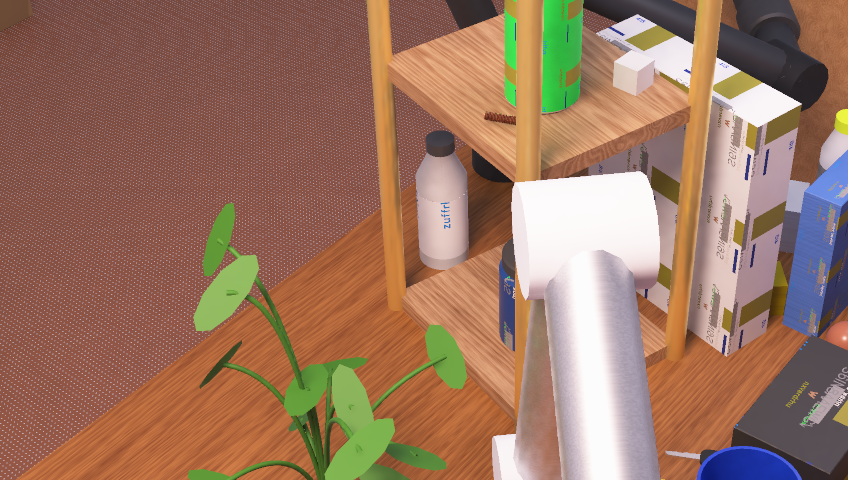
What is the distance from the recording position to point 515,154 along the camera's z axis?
117.7 centimetres

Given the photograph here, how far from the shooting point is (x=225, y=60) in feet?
11.463

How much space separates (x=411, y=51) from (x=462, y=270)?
28.9 centimetres

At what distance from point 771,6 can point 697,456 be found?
560mm

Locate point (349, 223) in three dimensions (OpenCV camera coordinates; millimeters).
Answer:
(-157, -35, 2966)

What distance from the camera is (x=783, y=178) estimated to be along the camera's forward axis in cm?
130.7

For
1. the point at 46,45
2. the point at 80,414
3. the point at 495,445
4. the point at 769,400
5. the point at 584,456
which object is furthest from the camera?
the point at 46,45

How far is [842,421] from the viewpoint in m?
1.257

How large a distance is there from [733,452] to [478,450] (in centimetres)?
25.0

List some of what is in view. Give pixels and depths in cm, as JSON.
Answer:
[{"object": "block", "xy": [633, 72], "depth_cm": 122.6}]

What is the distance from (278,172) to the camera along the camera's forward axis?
3118 mm

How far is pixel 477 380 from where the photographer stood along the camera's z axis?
4.560 ft

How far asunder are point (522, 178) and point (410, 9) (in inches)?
101.42

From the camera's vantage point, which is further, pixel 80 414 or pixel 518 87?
pixel 80 414

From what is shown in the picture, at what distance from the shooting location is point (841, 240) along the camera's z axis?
1359 millimetres

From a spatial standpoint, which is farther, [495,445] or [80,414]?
[80,414]

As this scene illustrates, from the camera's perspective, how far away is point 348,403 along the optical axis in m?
1.020

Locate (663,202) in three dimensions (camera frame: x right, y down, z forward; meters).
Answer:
(0.236, -0.037, 1.391)
